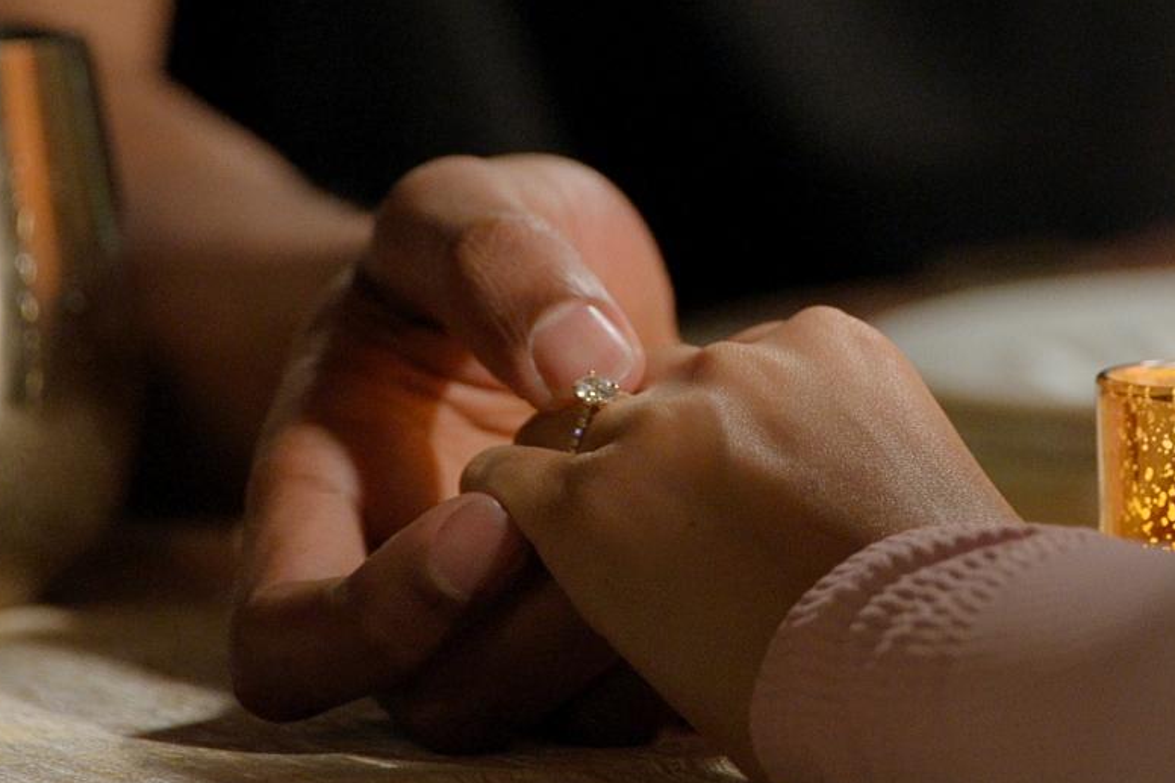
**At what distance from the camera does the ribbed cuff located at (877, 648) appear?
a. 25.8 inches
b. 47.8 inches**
a

